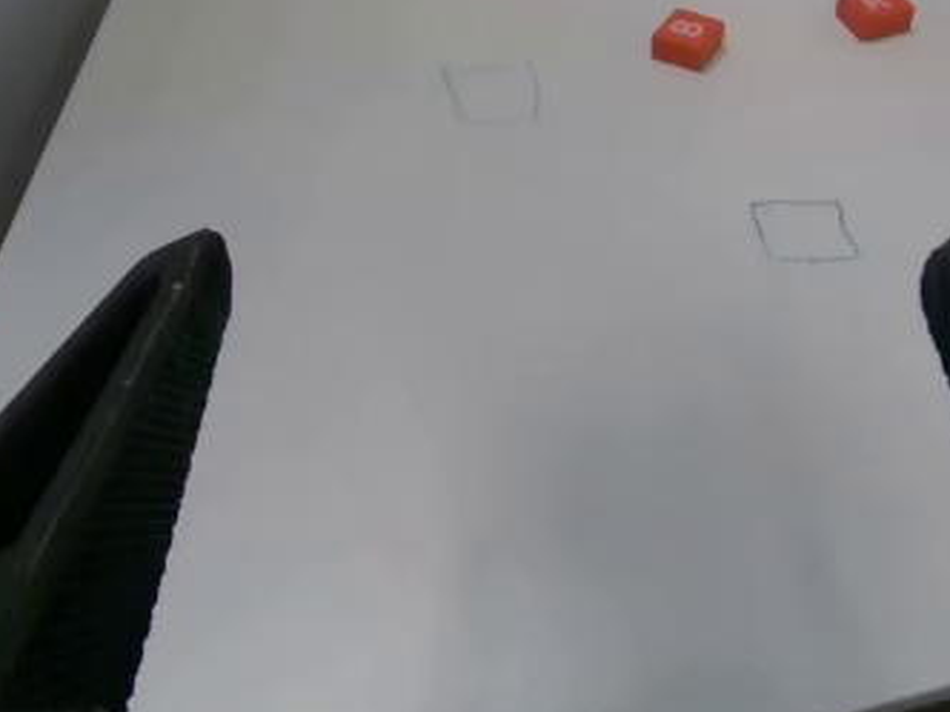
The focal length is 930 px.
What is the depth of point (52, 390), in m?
0.093
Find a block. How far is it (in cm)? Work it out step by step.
Position in the image: (874, 10)
Opposite edges: (841, 19), (908, 3)
Span in pixels = √((908 - 841)² + (19 - 3)²) = 69 px
Physical span ≈ 3.5 cm
Depth = focal length · physical span / span in pixels = 930 · 3.5 / 69 = 47.2 cm
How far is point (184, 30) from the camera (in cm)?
56.8
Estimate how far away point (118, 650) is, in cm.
8.9
